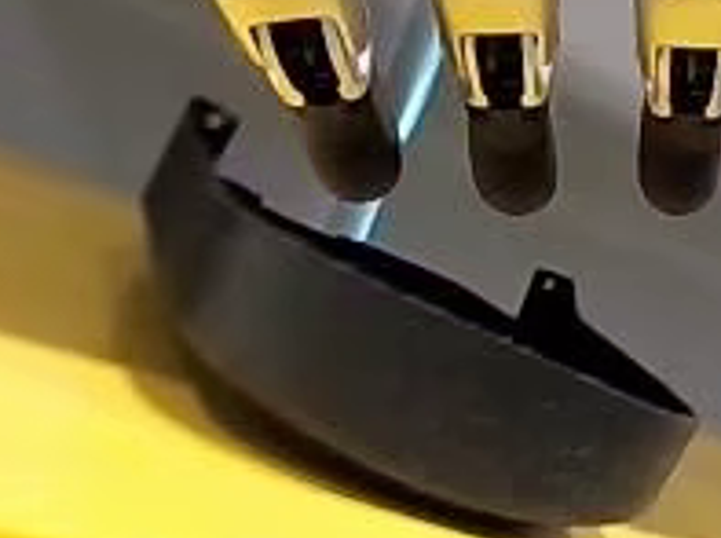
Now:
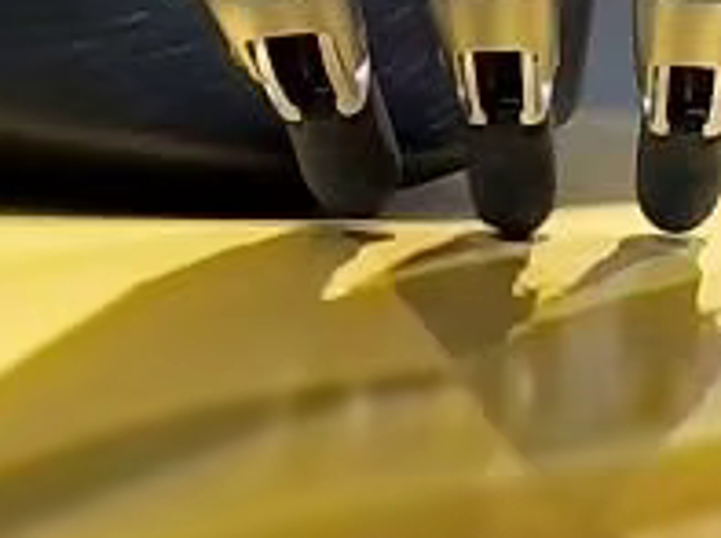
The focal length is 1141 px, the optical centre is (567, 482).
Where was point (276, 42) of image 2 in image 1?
on the gripper
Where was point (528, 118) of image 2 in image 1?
on the gripper
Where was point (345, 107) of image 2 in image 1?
on the gripper
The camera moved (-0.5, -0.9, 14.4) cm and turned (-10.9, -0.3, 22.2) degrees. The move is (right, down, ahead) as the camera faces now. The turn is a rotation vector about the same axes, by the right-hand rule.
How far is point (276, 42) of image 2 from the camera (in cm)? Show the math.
Match in image 1: it moves with the camera, so can't triangulate
Estimated depth ≈ 14.8 cm
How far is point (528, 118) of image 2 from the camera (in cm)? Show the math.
Match in image 1: it moves with the camera, so can't triangulate
Estimated depth ≈ 17.6 cm
